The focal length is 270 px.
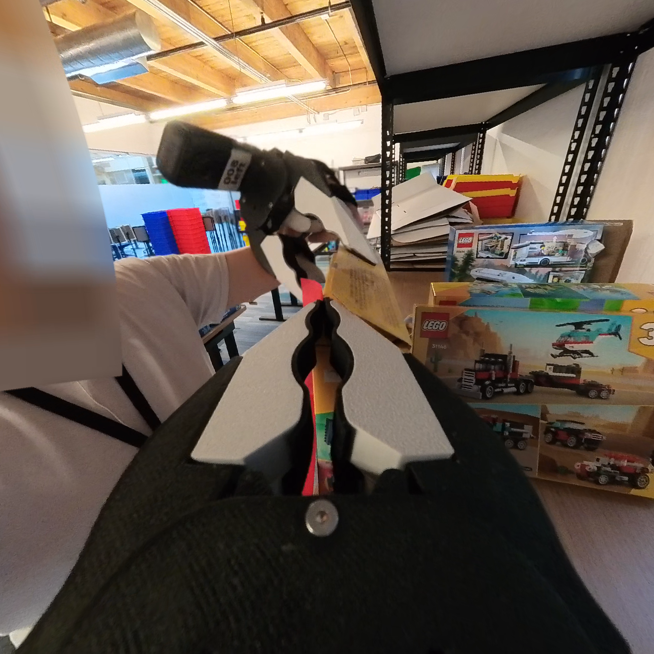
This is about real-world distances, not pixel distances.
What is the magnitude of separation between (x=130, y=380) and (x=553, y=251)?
2.531 ft

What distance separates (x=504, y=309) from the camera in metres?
0.306

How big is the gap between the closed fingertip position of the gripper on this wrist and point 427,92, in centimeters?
98.4

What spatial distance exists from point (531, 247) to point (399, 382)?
0.640 meters

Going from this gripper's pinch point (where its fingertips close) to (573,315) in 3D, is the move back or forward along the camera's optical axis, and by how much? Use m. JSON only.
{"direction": "forward", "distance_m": 0.131}

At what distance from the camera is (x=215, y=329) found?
6.024ft

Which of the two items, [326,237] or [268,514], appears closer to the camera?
[268,514]

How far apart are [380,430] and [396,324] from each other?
103mm

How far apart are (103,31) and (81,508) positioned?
387.8 centimetres

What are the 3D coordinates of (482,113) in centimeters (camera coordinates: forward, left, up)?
(145.1, -82.0, 113.0)

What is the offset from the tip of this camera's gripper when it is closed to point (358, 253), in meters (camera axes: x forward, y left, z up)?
(0.064, -0.027, 0.045)

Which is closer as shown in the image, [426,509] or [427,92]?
[426,509]

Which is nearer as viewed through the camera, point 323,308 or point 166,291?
point 323,308

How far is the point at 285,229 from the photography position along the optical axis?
287 millimetres

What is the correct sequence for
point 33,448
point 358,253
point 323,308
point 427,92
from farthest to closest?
1. point 427,92
2. point 33,448
3. point 358,253
4. point 323,308

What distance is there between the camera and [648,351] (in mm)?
271

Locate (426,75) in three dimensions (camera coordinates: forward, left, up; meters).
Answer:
(0.785, -0.285, 0.721)

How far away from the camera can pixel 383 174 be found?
3.069 ft

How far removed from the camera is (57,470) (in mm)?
287

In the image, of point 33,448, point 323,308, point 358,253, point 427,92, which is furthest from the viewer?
point 427,92

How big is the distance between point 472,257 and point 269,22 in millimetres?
3874

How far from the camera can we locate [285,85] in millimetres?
2966

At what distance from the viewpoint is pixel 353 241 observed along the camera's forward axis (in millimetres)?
217

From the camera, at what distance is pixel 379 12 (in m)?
0.498

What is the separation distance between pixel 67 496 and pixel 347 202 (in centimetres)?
41.4

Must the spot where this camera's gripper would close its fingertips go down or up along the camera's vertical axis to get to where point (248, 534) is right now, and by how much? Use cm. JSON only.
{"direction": "down", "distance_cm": 4.9}

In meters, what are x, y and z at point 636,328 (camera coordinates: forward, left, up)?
(0.273, -0.307, -0.002)
